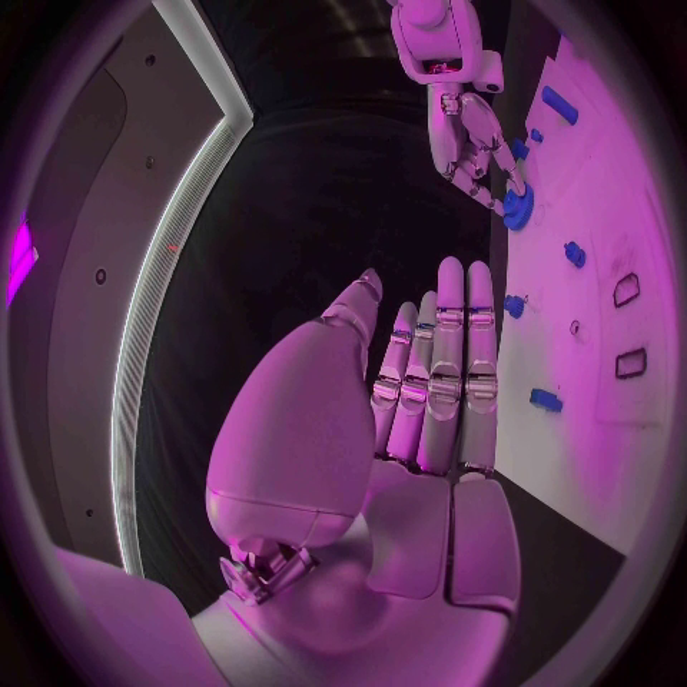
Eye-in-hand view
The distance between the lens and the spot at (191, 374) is 0.713 m.
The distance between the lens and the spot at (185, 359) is 0.736 m.
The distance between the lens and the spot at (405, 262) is 0.586 m.
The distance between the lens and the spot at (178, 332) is 0.778 m.
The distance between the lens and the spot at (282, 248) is 0.705 m.
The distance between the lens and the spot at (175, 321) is 0.799 m.
